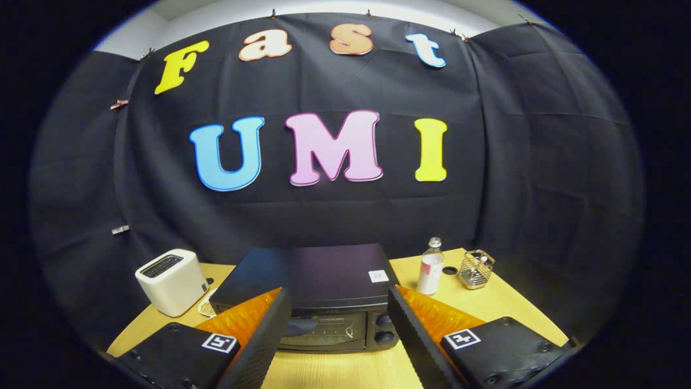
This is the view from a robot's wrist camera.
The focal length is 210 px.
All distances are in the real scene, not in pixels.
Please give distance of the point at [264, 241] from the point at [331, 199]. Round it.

Around 35cm

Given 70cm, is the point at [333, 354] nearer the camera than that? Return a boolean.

True

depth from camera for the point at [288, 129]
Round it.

Around 77cm

